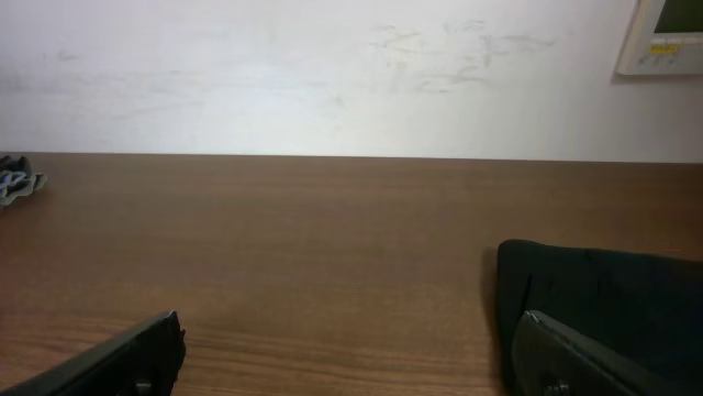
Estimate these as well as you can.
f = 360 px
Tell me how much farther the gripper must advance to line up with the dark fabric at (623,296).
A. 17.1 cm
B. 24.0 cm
A.

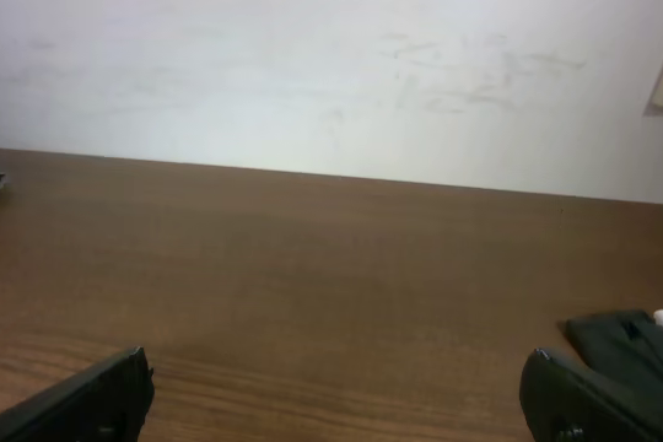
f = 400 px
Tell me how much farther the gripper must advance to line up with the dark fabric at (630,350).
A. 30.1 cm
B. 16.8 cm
B.

